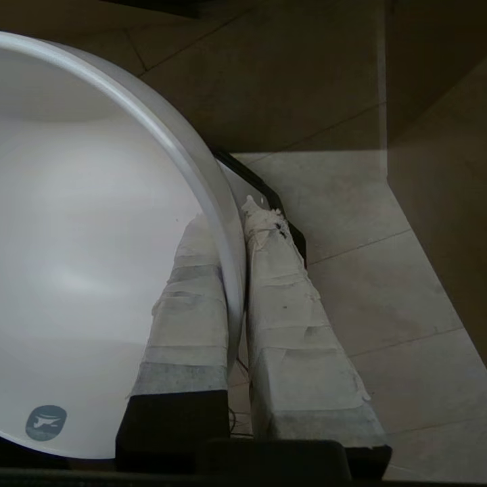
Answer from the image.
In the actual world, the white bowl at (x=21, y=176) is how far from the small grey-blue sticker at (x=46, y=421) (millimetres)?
Estimated: 90 mm.

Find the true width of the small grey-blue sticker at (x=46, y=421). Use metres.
Maybe 0.013 m.

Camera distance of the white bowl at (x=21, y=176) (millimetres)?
162 mm from the camera.

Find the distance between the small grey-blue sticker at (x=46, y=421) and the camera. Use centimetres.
Looks like 15.7 cm.

